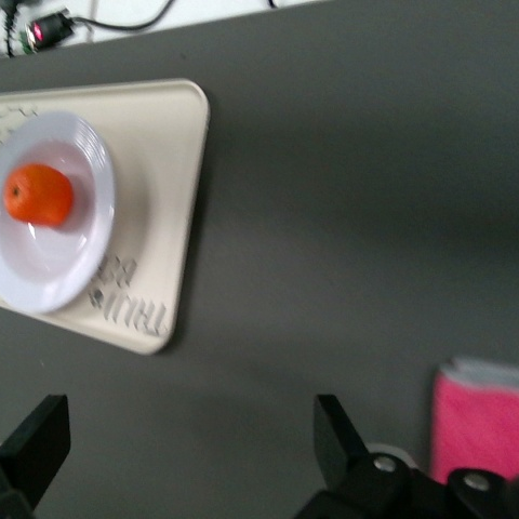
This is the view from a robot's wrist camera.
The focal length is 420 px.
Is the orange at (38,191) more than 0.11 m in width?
no
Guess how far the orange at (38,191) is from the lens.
Roughly 0.431 m from the viewpoint.
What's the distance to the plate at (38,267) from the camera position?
The depth is 0.497 m.
